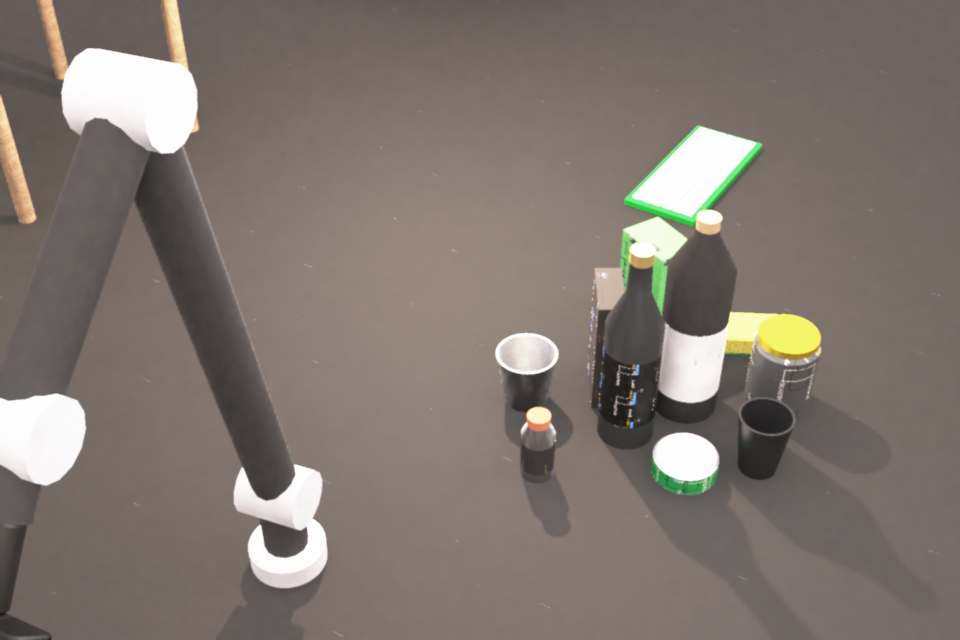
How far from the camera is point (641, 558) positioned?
1424 millimetres

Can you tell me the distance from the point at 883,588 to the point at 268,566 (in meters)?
0.727

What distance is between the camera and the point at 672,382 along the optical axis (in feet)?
5.157

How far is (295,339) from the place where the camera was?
175.4 cm

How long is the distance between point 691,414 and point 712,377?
65mm

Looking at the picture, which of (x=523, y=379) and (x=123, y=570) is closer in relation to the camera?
(x=123, y=570)

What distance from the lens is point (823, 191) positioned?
6.775ft

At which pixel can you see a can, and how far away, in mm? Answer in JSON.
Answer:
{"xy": [685, 464], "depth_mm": 1499}

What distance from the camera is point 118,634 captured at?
4.402 feet

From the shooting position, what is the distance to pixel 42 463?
892 millimetres

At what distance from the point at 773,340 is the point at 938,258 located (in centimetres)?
51.8

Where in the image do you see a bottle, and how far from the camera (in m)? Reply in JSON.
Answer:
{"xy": [695, 323], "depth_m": 1.498}

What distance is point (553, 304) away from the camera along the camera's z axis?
5.960 feet

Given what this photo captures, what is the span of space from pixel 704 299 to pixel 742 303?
0.366 m

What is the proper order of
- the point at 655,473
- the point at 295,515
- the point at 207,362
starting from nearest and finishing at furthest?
1. the point at 207,362
2. the point at 295,515
3. the point at 655,473

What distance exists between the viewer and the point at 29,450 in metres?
0.873

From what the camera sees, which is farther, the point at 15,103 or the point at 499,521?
the point at 15,103

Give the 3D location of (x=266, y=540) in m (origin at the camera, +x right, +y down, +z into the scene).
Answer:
(-0.251, 0.259, 1.374)

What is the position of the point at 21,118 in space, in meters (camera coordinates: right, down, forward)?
(-0.895, -0.393, 2.285)
